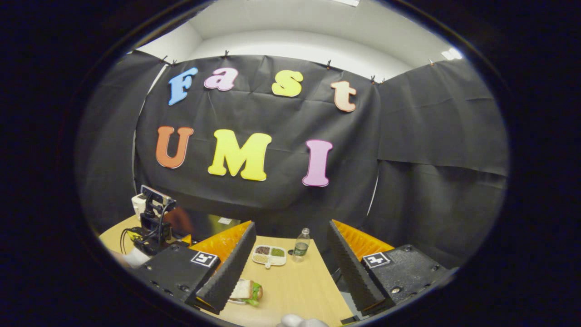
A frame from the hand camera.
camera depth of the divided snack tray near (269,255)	0.579 m.
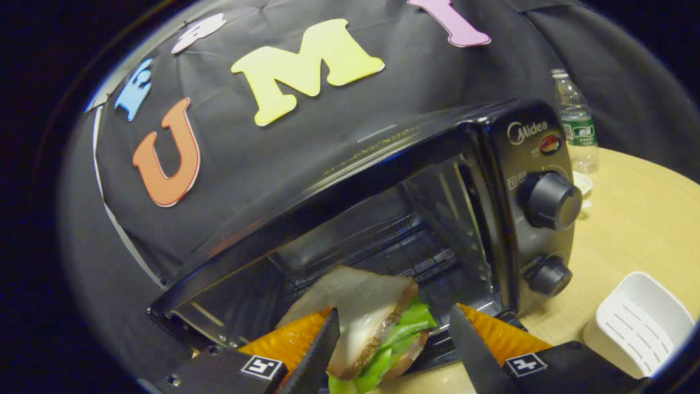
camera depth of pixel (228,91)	0.467 m.
